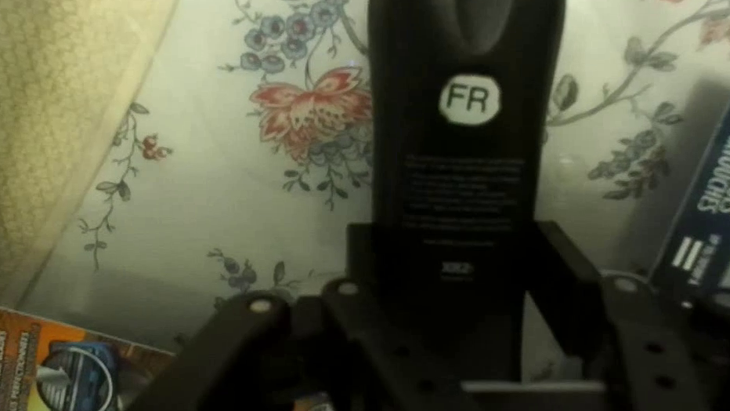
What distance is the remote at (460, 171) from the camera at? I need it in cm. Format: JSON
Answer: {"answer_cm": 14}
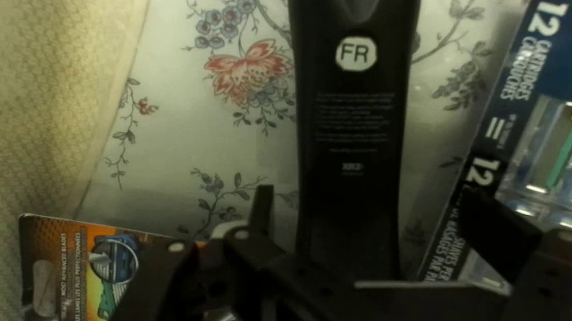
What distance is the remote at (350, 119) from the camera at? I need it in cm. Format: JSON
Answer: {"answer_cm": 15}
